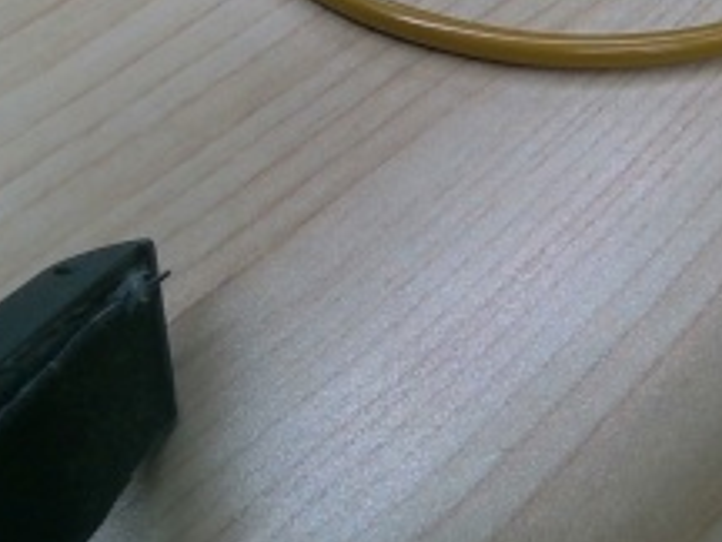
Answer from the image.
Q1. Can you tell me which is farther away, the spot at 386,88 or the spot at 472,419?
A1. the spot at 386,88

Q2. Estimate the camera's range to the spot at 566,108.
A2. 4.4 inches

Q3. Estimate depth: the spot at 242,65.
A3. 4.8 inches

Q4. Judge whether the spot at 693,252 lies more than 3 inches away from the camera. Write 1 for yes and 0 for no.
A4. 1

Q5. What's the distance to the spot at 61,152 from the camera position?
A5. 4.7 inches

Q6. Estimate, in the real 3D scene, the distance from the spot at 693,252 to the spot at 386,88.
A6. 2.2 inches

